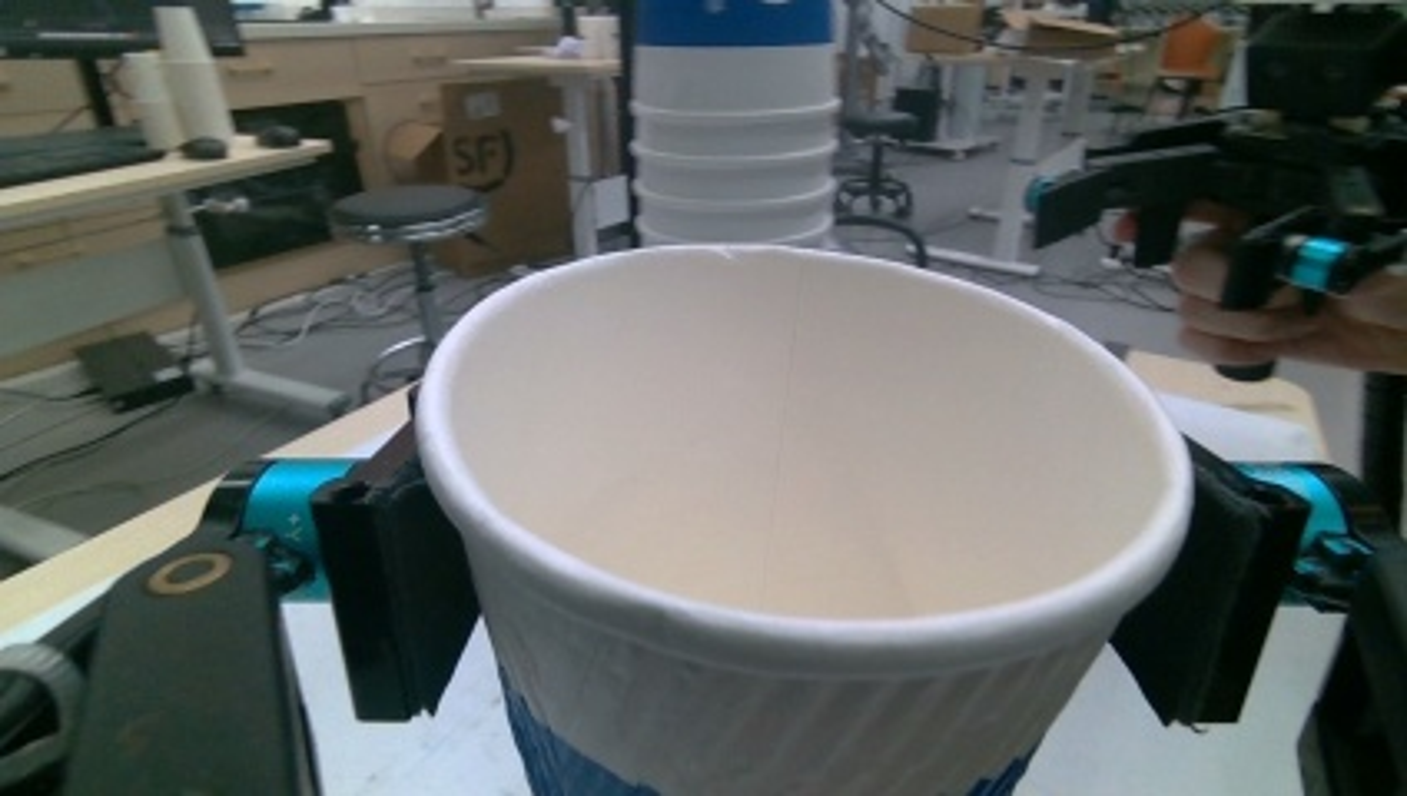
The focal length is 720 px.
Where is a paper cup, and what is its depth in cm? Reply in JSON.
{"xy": [814, 482], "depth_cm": 10.2}
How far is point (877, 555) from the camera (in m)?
0.099
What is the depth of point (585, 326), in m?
0.091
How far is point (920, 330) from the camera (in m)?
0.093
